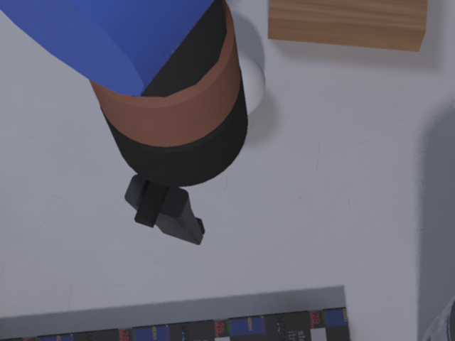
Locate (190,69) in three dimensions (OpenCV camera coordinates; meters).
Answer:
(-0.013, -0.035, 0.419)

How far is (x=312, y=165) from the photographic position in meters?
0.74

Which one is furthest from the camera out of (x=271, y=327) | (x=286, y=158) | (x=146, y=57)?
(x=286, y=158)

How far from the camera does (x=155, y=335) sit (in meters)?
0.69

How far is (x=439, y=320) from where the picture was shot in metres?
0.63

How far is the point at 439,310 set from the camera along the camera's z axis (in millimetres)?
713

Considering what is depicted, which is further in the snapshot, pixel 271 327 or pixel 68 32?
pixel 271 327

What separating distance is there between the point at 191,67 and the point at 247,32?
13.97 inches

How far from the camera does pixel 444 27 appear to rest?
0.77 meters

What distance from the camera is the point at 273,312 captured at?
2.343 ft

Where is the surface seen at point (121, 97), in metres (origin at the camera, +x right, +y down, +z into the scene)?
(-0.039, -0.027, 0.435)

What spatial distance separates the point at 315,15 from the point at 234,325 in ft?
0.64

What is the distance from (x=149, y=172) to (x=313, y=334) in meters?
0.22

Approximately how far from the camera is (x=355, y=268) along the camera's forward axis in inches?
28.40

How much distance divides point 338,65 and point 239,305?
0.17 meters

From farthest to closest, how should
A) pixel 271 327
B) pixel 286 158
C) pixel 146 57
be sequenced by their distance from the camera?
pixel 286 158 > pixel 271 327 > pixel 146 57

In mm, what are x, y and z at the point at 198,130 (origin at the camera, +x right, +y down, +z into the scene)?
(-11, -16, 464)

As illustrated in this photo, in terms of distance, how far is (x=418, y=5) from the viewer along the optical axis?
736mm

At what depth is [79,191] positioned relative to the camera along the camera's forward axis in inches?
29.09

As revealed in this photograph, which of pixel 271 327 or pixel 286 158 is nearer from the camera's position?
pixel 271 327

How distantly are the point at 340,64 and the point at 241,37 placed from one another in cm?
6.6

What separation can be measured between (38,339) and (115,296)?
53 mm
